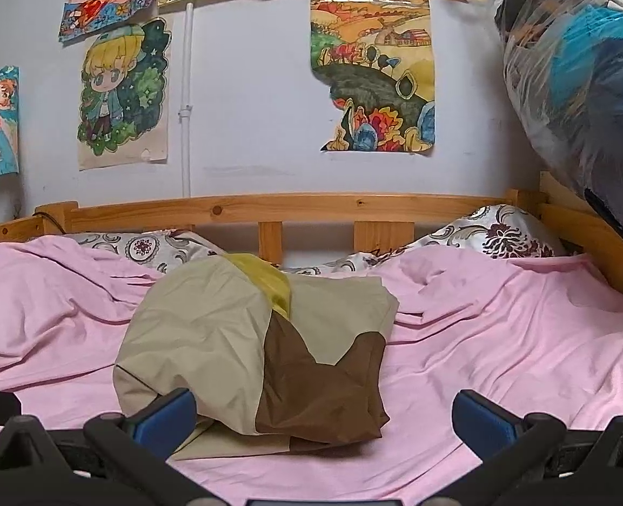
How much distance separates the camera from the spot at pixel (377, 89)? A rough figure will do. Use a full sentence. The distance between the lens and the spot at pixel (377, 89) is 32 in.
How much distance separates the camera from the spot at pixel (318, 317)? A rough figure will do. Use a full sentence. The distance between the lens and the spot at pixel (318, 317) is 18 in.
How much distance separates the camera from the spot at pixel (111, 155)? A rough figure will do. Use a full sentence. The distance between the lens and the spot at pixel (111, 155) is 35 in.
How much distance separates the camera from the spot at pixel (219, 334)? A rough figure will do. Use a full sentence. The distance between the lens and the spot at pixel (219, 334) is 14 in.
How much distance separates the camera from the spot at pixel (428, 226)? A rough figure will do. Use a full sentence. The distance between the lens and the spot at pixel (428, 226) is 31 in.
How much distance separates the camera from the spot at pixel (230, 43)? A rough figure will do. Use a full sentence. The distance between the lens and the spot at pixel (230, 43) is 32 in.
